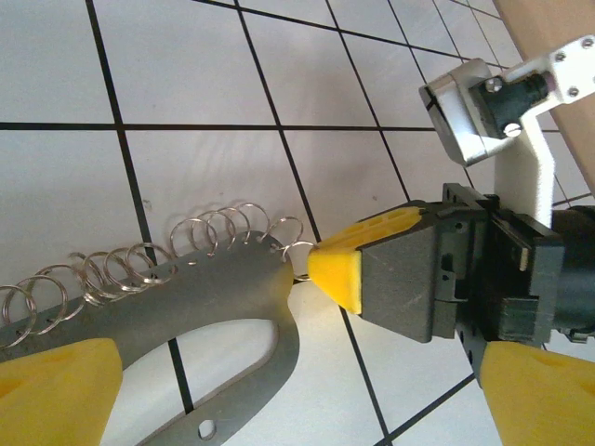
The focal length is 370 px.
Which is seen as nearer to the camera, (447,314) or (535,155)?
(535,155)

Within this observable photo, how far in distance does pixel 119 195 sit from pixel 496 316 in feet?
0.571

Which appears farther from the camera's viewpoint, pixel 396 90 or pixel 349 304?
pixel 396 90

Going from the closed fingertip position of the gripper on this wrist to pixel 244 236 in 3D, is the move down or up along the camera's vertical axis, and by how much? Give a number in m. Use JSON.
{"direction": "up", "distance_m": 0.028}

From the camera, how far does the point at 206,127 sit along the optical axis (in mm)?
216

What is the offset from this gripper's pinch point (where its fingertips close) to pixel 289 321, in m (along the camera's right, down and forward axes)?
(-0.005, 0.018, 0.106)

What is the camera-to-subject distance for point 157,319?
0.542ft

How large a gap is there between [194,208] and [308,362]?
10.2cm

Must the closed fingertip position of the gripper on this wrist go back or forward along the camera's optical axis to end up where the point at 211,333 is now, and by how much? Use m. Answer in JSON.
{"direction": "forward", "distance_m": 0.083}

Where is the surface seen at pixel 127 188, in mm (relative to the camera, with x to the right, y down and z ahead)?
(-83, -18, 180)

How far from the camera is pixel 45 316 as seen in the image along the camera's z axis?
14.5 centimetres

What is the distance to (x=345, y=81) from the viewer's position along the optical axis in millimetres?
302

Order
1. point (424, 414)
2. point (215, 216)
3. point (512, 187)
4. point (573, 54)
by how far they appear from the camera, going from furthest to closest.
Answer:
point (424, 414)
point (215, 216)
point (512, 187)
point (573, 54)

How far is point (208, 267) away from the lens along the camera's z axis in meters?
0.186

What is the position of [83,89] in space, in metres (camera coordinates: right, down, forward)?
(-0.108, -0.069, 0.185)

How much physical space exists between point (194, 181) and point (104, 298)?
0.075 metres

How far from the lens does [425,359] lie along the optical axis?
0.792 ft

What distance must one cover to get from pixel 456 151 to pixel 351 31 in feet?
0.737

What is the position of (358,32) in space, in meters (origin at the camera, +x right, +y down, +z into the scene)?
(0.058, -0.178, 0.339)

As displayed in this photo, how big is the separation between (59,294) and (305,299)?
0.120 m

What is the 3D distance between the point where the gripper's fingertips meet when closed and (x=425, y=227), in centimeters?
9.3

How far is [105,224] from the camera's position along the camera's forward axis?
169 mm

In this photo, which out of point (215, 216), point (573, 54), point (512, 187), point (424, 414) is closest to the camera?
point (573, 54)

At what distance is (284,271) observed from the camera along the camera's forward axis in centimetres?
20.8

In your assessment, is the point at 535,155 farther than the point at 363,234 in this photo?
No

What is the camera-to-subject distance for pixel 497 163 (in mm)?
173

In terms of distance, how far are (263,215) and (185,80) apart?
0.094 meters
